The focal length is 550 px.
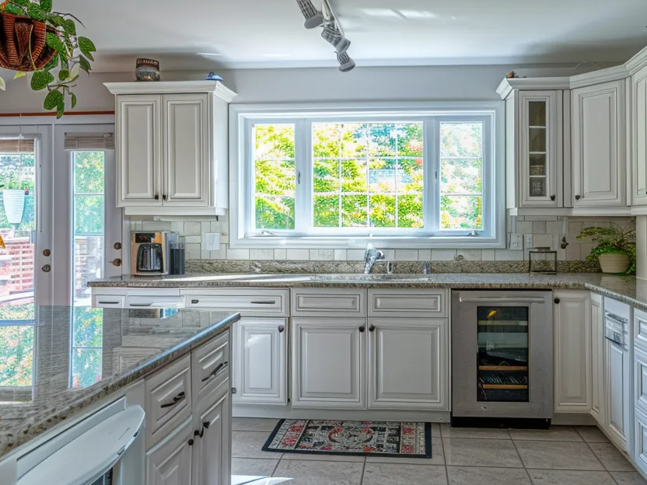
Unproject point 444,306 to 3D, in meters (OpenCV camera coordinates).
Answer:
(0.72, 0.37, 3.16)

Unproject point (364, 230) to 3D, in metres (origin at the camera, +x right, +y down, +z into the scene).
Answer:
(0.31, -0.09, 3.97)

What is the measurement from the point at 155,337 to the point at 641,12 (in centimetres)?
300

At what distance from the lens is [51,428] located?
1061 millimetres

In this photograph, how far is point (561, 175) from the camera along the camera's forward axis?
3.35m

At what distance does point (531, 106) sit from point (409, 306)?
150 centimetres

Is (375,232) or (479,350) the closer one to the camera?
(479,350)

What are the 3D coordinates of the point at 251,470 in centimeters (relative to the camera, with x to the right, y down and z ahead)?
(-33, 110, 272)

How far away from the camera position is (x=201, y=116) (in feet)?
12.4

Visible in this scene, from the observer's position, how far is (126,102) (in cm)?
386

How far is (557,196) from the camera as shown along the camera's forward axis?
336 cm

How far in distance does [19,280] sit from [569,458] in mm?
3944

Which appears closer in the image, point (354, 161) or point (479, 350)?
point (479, 350)

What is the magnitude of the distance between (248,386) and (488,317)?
150 cm

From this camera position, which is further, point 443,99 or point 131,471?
point 443,99

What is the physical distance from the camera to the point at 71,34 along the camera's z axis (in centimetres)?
170

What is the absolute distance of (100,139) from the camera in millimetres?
4233

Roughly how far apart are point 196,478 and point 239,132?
9.09ft

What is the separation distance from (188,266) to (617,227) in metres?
3.01

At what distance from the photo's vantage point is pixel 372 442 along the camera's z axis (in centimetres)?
298

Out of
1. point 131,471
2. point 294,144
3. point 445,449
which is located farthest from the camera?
point 294,144

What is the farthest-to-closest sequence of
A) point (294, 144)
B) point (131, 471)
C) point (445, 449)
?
point (294, 144), point (445, 449), point (131, 471)

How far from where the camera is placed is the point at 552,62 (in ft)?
12.1
